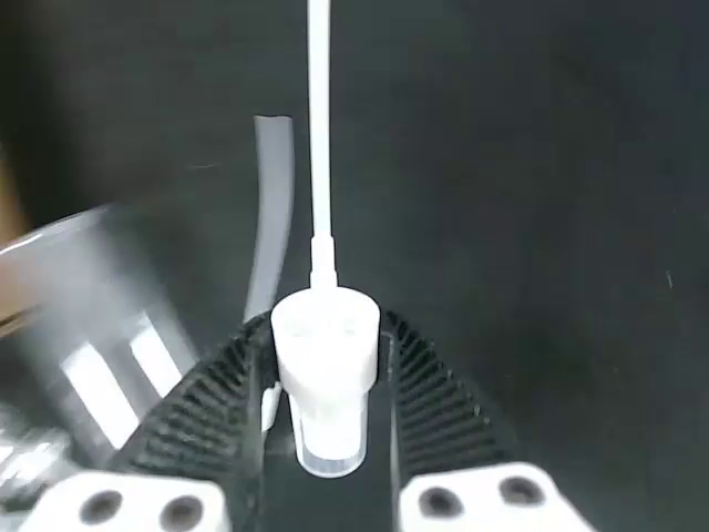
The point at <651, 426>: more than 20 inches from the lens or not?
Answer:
no
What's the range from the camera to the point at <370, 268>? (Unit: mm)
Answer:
210
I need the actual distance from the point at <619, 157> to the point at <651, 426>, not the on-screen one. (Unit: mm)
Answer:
120
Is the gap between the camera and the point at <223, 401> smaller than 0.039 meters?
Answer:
no
